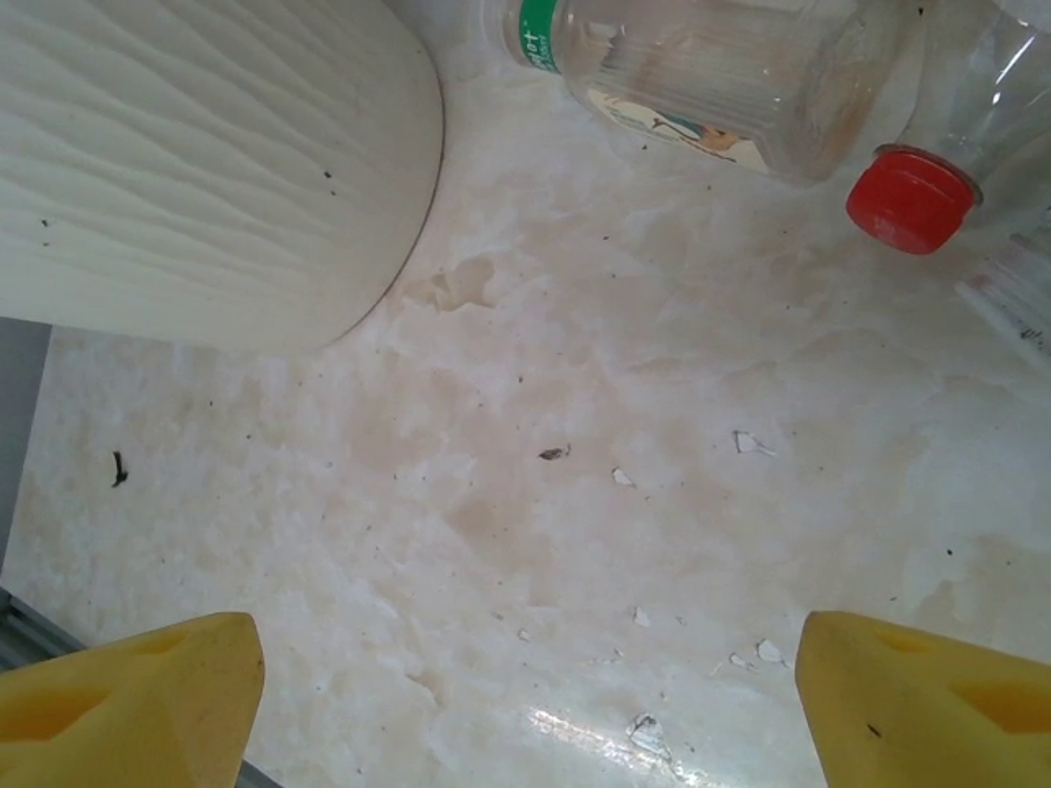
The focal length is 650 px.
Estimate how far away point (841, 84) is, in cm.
20.8
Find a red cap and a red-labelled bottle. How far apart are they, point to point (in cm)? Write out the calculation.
Red cap: pixel (910, 201), depth ≈ 17.7 cm
Red-labelled bottle: pixel (982, 105), depth ≈ 17.0 cm
Offset across the image ≈ 2.8 cm
Depth offset = 17.7 - 17.0 = 0.7 cm
Distance = √(offset across the image² + depth offset²) = √(2.8² + 0.7²) = 2.9 cm
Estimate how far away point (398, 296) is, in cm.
34.9
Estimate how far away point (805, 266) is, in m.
0.232
